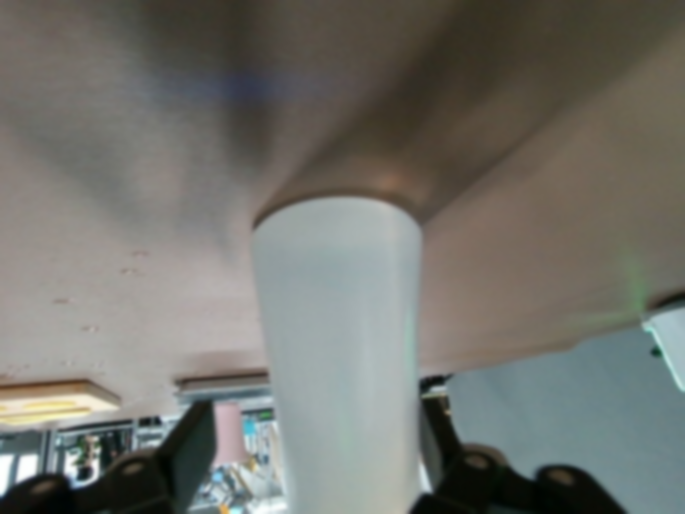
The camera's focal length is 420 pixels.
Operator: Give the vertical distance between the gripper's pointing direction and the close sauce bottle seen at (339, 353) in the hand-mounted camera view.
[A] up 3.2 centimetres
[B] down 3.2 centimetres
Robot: A
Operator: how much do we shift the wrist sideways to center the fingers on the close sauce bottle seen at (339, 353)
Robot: right 0.9 centimetres
